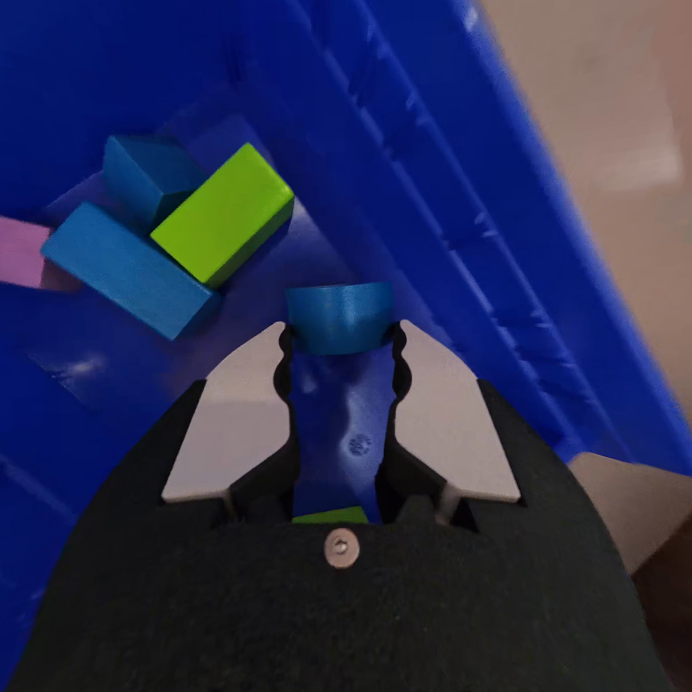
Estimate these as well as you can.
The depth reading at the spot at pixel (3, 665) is 7.9 cm.
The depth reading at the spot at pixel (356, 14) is 9.4 cm.
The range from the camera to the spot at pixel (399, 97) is 10.2 cm.
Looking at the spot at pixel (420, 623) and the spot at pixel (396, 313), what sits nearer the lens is the spot at pixel (420, 623).
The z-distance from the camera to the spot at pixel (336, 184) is 16.8 cm.
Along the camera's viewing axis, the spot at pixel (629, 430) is 13.0 cm out.
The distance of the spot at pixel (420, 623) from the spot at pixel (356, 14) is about 15.6 cm.
